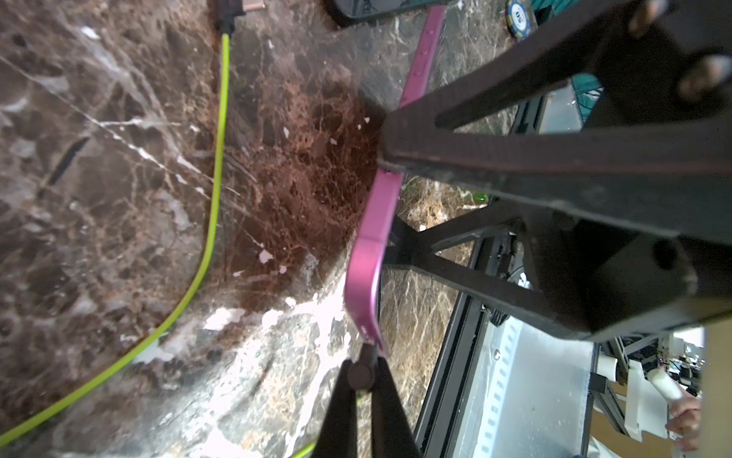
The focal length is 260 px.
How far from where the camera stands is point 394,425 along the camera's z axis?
0.067 m

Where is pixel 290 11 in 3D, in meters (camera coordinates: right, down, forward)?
(-0.037, -0.101, 0.128)

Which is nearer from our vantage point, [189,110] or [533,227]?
[189,110]

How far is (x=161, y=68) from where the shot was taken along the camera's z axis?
0.096 metres

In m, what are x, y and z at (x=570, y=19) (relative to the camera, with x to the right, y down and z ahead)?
(0.050, -0.048, 0.064)

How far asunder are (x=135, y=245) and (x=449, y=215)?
196mm

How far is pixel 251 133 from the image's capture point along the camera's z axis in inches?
4.62

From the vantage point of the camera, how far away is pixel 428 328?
20.3 cm

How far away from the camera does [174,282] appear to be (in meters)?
0.101

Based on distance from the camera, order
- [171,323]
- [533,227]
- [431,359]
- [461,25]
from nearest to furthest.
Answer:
[171,323] → [533,227] → [431,359] → [461,25]

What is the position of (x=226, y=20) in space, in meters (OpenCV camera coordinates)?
(-0.056, -0.078, 0.103)

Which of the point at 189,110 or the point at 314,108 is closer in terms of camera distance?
the point at 189,110

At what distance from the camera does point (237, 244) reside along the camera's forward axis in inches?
4.52

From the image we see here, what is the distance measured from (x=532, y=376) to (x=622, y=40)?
36.9 centimetres

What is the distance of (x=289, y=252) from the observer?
5.13 inches

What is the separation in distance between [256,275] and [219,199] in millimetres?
35

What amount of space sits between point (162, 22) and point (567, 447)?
646 millimetres

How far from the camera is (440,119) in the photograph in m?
0.070

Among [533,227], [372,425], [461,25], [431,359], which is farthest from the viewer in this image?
[461,25]

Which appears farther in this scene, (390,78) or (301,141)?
(390,78)

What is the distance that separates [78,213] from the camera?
0.276 ft

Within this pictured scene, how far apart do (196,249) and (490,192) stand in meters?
0.107

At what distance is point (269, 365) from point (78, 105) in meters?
0.115
